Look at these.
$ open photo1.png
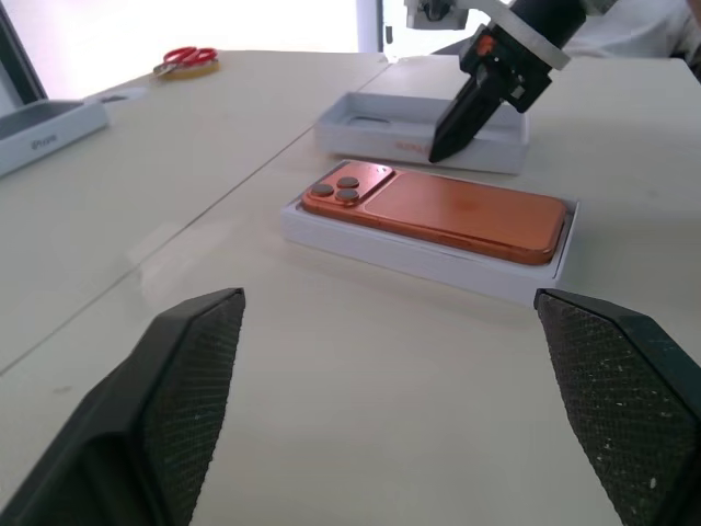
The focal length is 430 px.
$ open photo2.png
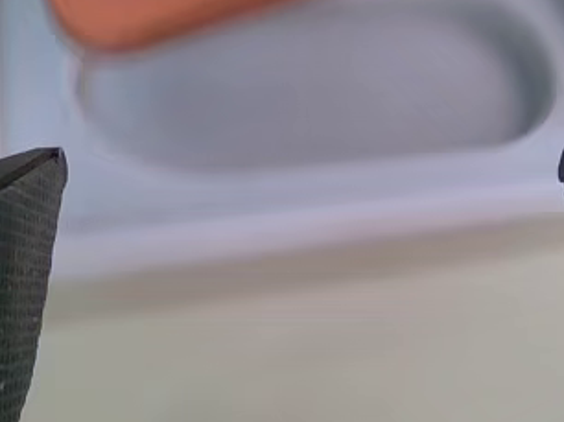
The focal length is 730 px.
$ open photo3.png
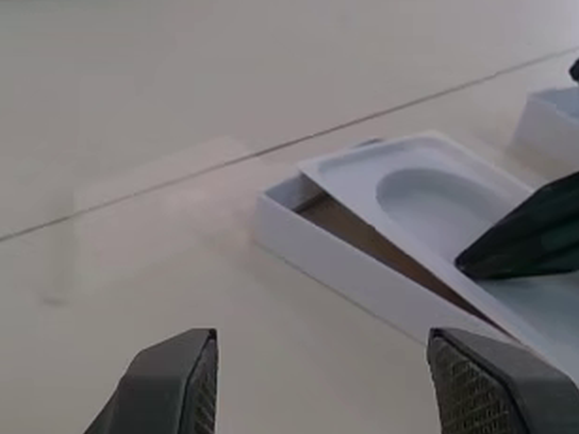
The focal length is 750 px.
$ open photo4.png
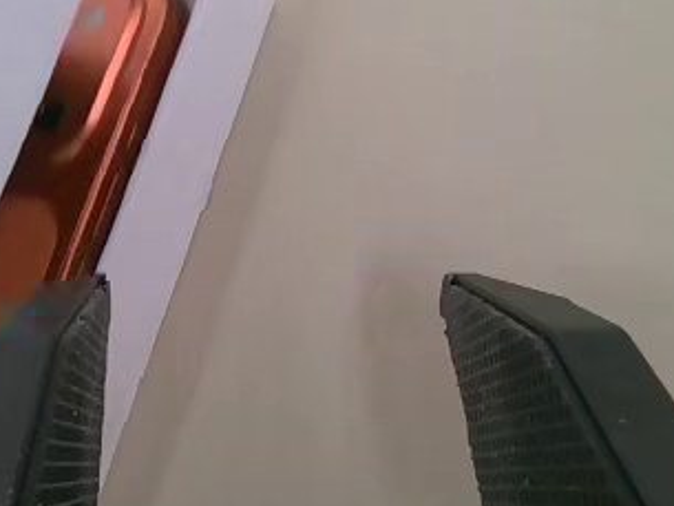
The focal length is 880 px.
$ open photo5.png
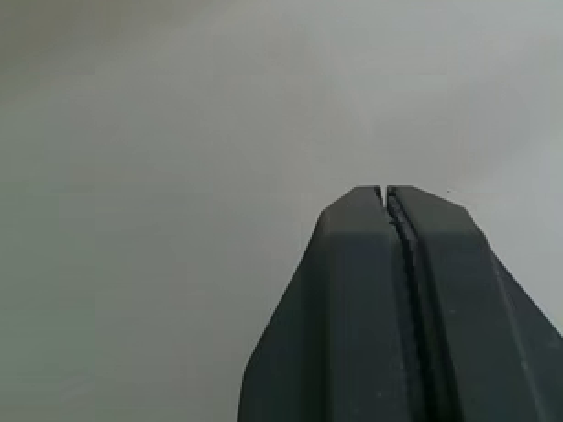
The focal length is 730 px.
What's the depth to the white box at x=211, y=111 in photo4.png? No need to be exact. About 157 mm from the camera.
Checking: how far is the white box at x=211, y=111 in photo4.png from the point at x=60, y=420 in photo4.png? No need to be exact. Close to 97 mm.
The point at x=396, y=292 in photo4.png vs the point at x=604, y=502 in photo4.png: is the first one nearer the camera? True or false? False.
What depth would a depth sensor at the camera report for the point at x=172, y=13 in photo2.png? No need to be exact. It's roughly 142 mm from the lens.
